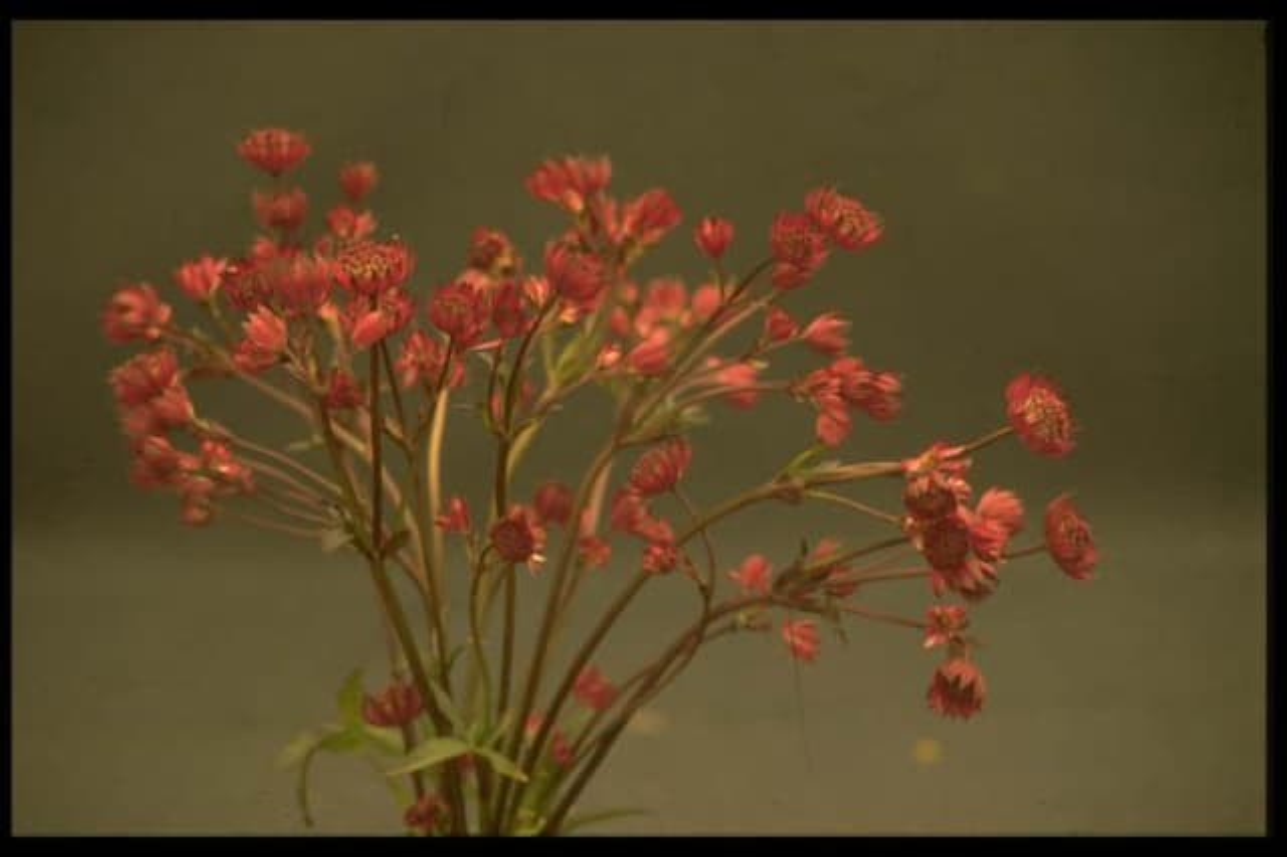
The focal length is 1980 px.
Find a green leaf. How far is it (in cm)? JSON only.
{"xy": [602, 817], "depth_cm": 72.1}
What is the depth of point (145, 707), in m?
0.928
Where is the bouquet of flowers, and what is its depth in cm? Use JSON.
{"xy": [568, 524], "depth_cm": 68.9}
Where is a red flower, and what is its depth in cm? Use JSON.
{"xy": [1070, 540], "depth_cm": 59.0}
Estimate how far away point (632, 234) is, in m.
0.656
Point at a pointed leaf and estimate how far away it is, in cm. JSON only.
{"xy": [429, 755], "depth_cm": 62.1}
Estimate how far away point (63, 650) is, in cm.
94.6
